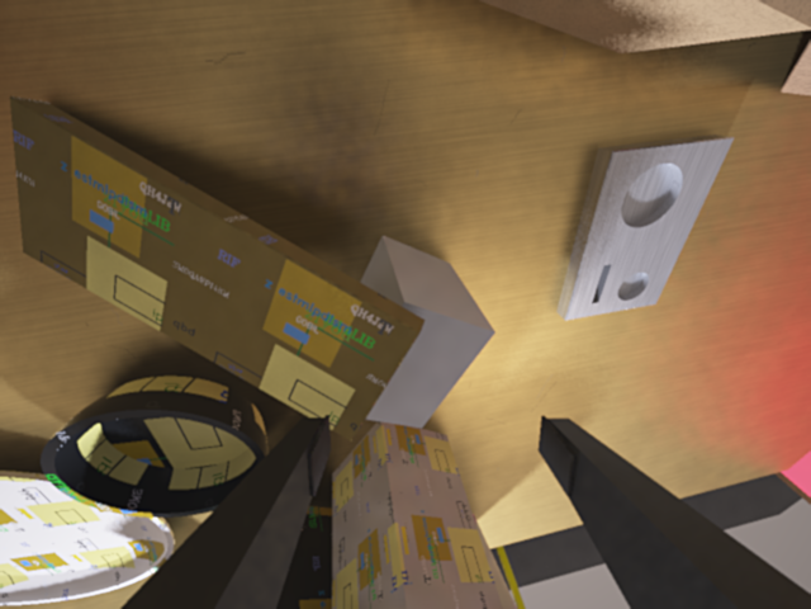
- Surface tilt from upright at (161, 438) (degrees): 90
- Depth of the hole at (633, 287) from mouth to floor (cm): 0.4
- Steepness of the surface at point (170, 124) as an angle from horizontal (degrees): 0
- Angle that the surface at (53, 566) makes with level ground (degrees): 0
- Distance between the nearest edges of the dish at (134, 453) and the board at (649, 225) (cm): 18.7
